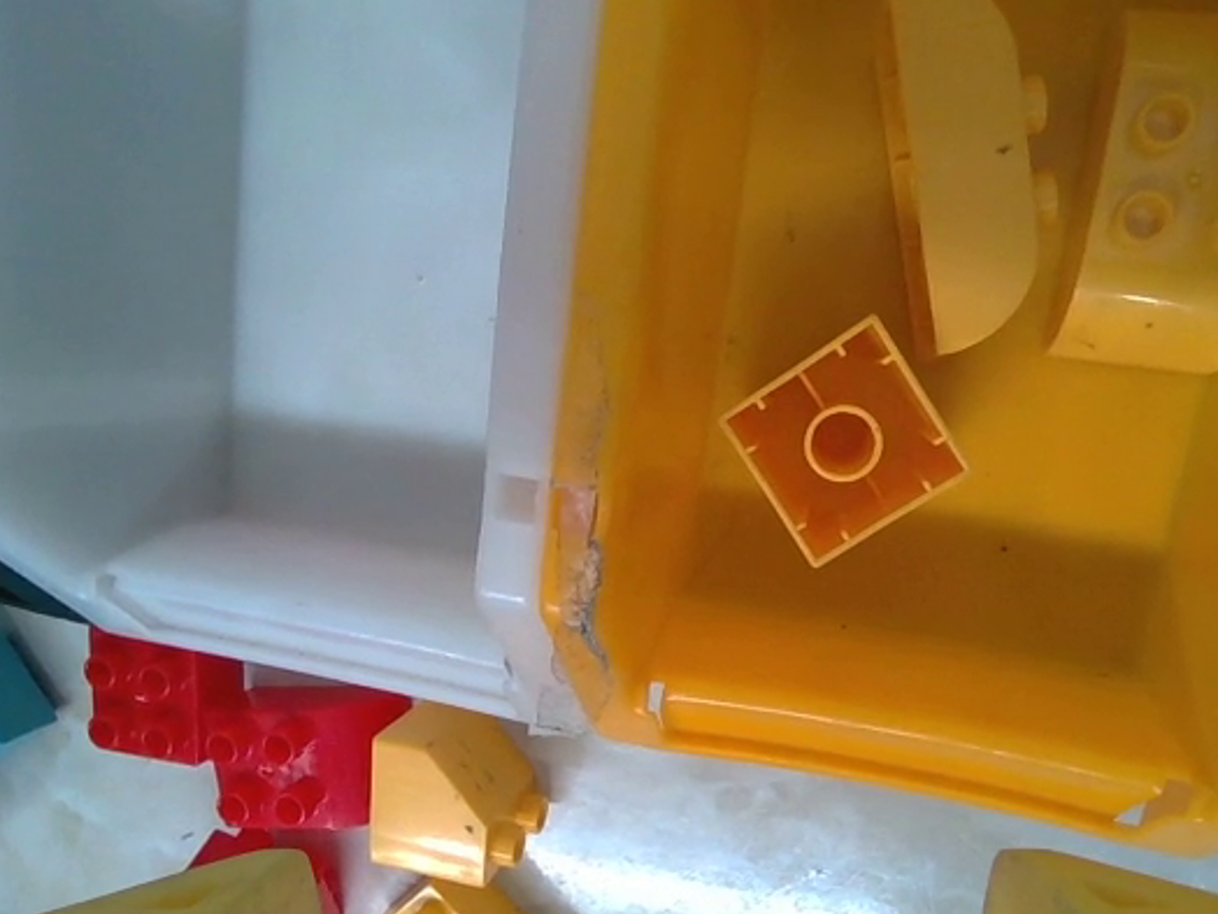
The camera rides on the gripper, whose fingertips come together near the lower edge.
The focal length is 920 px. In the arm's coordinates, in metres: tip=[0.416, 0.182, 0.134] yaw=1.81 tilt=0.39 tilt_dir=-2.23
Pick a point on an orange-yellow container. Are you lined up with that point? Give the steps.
Orange-yellow container: pixel (903, 726)
Where the gripper would land: (757, 669)
Offset right in the picture ≈ 0.028 m
Offset up in the picture ≈ -0.008 m
Picture right, in the arm's axes = (cos(yaw), sin(yaw)) = (cos(1.81), sin(1.81)) = (-0.237, 0.972)
Picture up, in the arm's axes = (-sin(yaw), cos(yaw)) = (-0.972, -0.237)
Move = offset right × picture right + offset up × picture up = 0.028 × (-0.237, 0.972) + (-0.008) × (-0.972, -0.237) = (0.001, 0.029) m
Target = tip + move = (0.416, 0.182) + (0.001, 0.029) = (0.417, 0.211) m
Distance to move = √(0.001² + 0.029²) = 0.029 m
Lined up (within 0.02 m)? 0.029 ≥ 0.02, so no
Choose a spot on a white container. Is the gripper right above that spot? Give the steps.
White container: pixel (254, 287)
Where the gripper would land: (757, 669)
Offset right in the picture ≈ -0.127 m
Offset up in the picture ≈ 0.079 m
Picture right, in the arm's axes = (cos(yaw), sin(yaw)) = (cos(1.81), sin(1.81)) = (-0.237, 0.972)
Picture up, in the arm's axes = (-sin(yaw), cos(yaw)) = (-0.972, -0.237)
Move = offset right × picture right + offset up × picture up = -0.127 × (-0.237, 0.972) + 0.079 × (-0.972, -0.237) = (-0.047, -0.142) m
Target = tip + move = (0.416, 0.182) + (-0.047, -0.142) = (0.369, 0.040) m
Distance to move = √((-0.047)² + (-0.142)²) = 0.150 m
Lined up (within 0.02 m)? 0.150 ≥ 0.02, so no
